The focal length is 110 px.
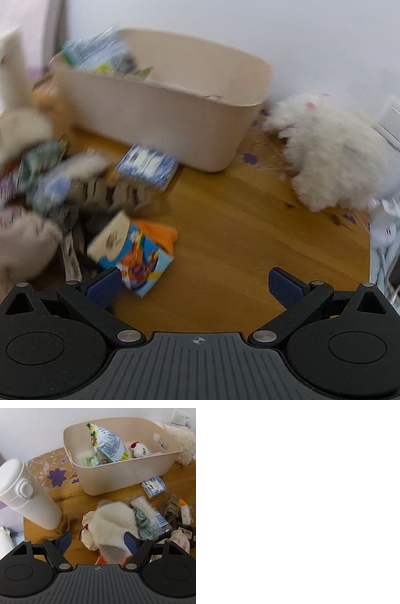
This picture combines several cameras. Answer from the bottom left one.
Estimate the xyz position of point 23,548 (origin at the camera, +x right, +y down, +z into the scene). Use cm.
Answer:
(-6.5, 3.6, 7.7)

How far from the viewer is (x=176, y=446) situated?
23.0cm

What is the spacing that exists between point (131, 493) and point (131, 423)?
0.236 metres

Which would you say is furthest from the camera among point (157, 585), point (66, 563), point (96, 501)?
point (96, 501)

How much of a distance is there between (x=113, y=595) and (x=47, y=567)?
0.137 feet

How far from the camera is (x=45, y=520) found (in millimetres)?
197

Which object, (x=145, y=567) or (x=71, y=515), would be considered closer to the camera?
(x=145, y=567)

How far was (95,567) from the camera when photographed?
6.0cm

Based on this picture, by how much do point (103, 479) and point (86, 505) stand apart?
0.082m

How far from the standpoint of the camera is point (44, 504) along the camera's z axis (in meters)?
0.176

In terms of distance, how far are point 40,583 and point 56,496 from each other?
9.89 inches

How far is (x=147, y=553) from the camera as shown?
0.073 m

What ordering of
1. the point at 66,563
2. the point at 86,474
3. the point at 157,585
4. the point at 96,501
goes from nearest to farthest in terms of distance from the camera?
the point at 157,585
the point at 66,563
the point at 86,474
the point at 96,501

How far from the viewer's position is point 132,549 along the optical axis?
106mm

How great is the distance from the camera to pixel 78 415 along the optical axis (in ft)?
0.886

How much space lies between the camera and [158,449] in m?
0.287

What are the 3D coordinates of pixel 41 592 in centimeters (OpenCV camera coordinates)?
(-2.7, 4.1, 3.6)

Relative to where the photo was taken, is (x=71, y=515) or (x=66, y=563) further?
(x=71, y=515)

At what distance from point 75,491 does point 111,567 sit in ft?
0.804

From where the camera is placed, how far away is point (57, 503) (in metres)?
0.264

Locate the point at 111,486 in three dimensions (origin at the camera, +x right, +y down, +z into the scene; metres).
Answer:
(0.032, -0.044, 0.250)

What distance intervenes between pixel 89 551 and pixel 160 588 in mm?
195

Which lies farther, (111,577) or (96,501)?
(96,501)
